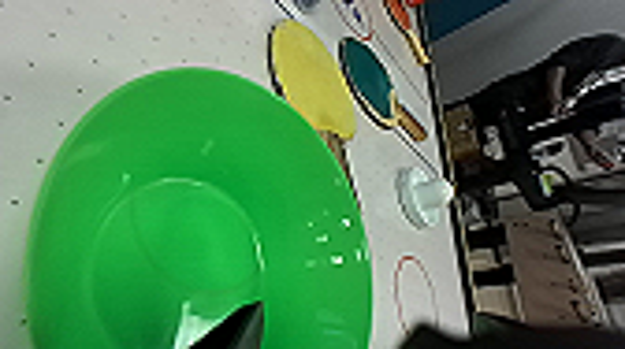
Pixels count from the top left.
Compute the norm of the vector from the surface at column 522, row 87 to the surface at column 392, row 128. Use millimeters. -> ~1702 mm
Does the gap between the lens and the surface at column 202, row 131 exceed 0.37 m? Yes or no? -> No
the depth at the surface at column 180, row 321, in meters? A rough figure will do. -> Depth: 0.20 m.
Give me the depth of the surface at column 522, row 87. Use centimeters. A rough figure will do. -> I'd say 185 cm.
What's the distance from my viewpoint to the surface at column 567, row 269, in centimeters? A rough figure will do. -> Approximately 164 cm.
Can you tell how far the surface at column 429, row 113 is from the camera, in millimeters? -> I'd estimate 790 mm.
